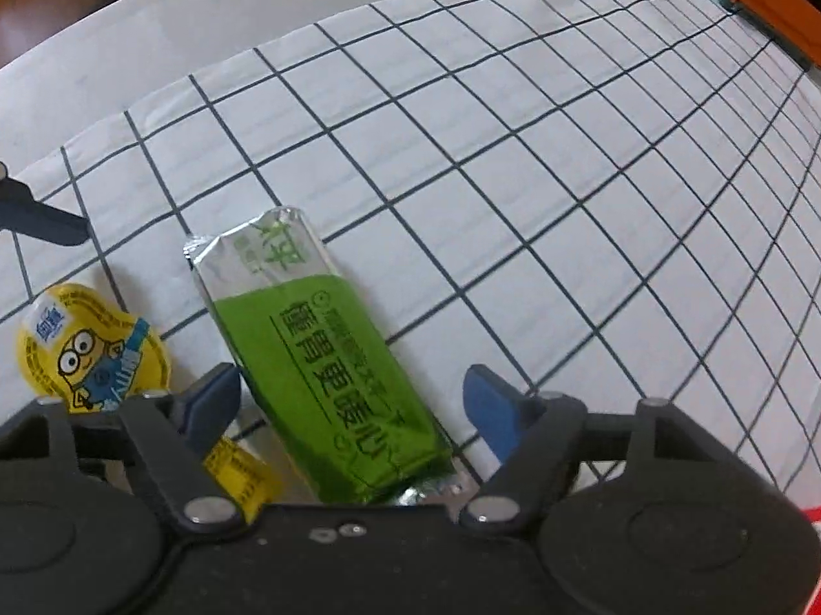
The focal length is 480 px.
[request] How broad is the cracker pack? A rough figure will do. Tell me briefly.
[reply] Close to 2 inches.
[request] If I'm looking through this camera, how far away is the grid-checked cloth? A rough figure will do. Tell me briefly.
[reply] It's about 9 inches away.
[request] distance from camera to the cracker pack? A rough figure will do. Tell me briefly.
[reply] About 6 inches from the camera.
